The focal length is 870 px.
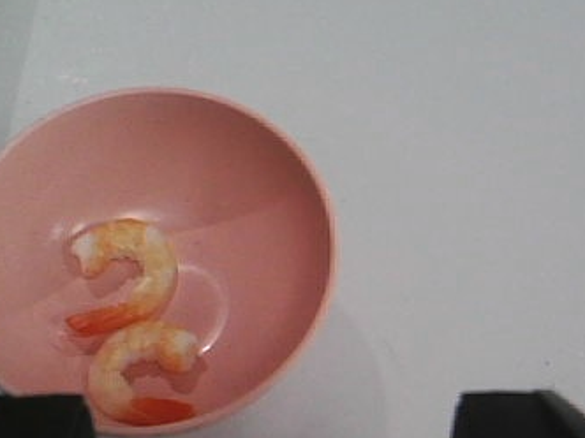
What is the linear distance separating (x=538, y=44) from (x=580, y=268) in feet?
0.387

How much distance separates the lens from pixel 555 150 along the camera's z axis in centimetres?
39.3

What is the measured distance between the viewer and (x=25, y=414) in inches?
4.11

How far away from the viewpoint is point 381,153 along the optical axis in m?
0.389

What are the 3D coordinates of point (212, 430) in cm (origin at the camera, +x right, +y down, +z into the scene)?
(-3.1, 8.0, 32.8)

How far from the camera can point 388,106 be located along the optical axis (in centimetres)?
40.2

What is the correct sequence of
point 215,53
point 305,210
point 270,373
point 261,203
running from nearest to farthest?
1. point 270,373
2. point 305,210
3. point 261,203
4. point 215,53

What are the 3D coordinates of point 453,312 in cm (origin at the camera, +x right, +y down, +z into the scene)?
(6.5, 3.8, 35.4)

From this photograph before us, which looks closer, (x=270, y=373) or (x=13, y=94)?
(x=270, y=373)

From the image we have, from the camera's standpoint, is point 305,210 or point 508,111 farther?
point 508,111

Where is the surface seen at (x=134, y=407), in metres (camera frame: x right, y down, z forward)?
(-0.056, 0.067, 0.304)

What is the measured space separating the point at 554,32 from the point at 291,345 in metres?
0.226

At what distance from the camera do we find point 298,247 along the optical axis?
1.056 ft

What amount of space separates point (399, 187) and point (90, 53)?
0.525ft

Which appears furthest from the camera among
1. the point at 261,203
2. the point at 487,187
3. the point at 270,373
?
the point at 487,187

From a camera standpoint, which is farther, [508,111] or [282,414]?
[508,111]

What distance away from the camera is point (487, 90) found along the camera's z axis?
1.339ft

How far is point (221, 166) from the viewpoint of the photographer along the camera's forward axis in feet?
1.126

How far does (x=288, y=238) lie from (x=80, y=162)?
0.086m

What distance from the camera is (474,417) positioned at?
106 millimetres

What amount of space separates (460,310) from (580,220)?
2.71 inches

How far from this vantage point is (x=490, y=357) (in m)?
0.346

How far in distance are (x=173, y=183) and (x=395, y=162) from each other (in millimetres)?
102
